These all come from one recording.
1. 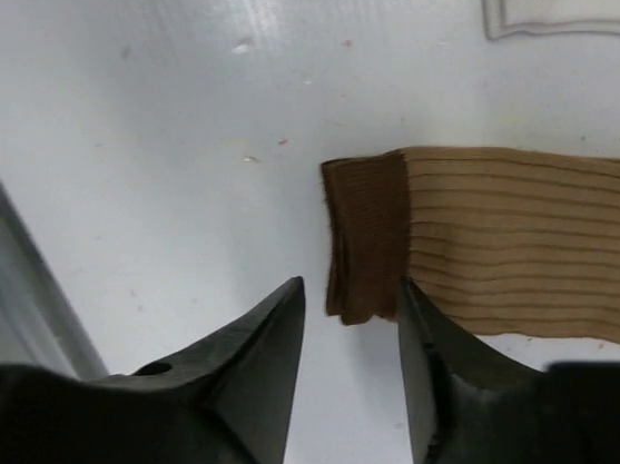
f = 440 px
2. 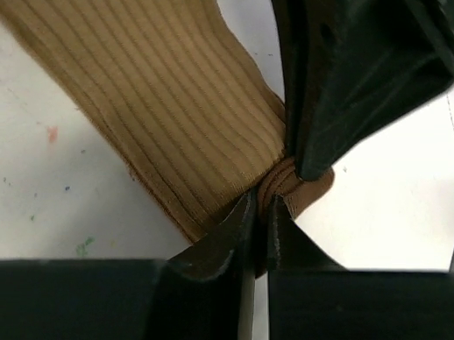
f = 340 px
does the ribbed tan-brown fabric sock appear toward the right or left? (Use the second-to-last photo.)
Right
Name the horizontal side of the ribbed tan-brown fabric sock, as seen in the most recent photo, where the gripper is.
Right
